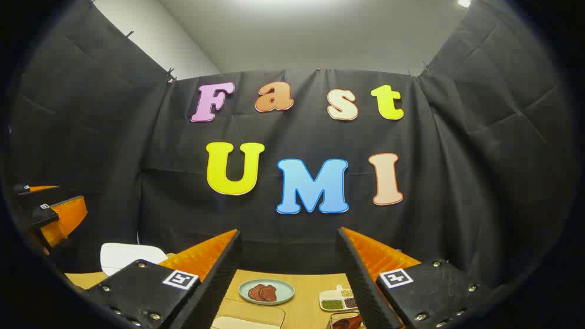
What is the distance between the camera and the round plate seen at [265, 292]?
54.1 cm.

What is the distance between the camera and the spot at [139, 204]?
91.7 cm.

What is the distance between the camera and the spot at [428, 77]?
92.9 cm.

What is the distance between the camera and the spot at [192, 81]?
113.7 cm.

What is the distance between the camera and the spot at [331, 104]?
103.5 cm.

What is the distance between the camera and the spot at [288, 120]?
102.1 cm.

